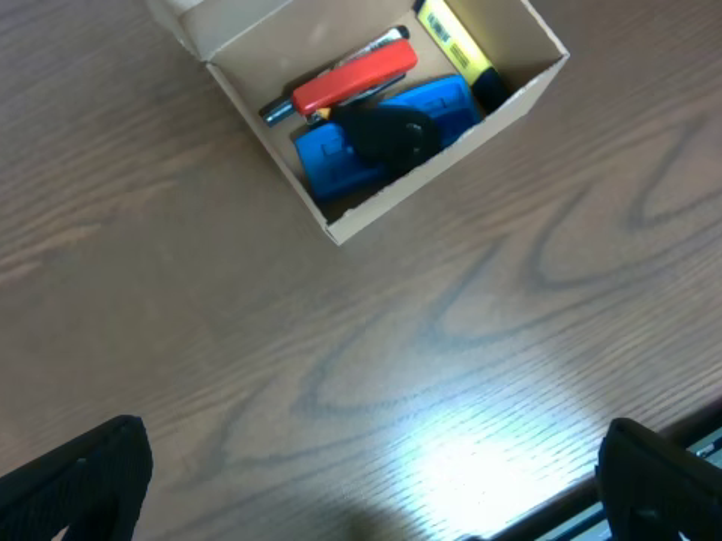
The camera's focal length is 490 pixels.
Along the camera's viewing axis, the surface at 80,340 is 408mm out.
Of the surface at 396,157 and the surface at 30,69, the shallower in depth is the surface at 396,157.
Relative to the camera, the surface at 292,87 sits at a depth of 409mm.
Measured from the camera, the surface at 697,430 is 377mm away.
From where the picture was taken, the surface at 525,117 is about 402mm away.
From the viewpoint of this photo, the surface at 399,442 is 389mm away.
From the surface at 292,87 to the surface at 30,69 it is 233mm.
